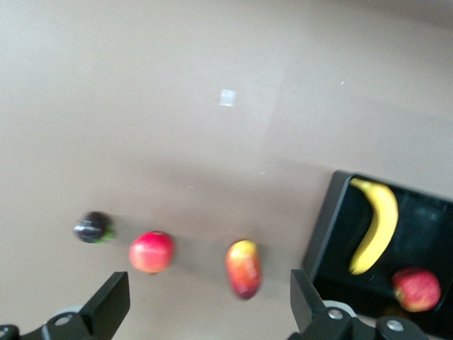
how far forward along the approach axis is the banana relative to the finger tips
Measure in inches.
13 inches.
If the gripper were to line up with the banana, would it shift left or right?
Right.
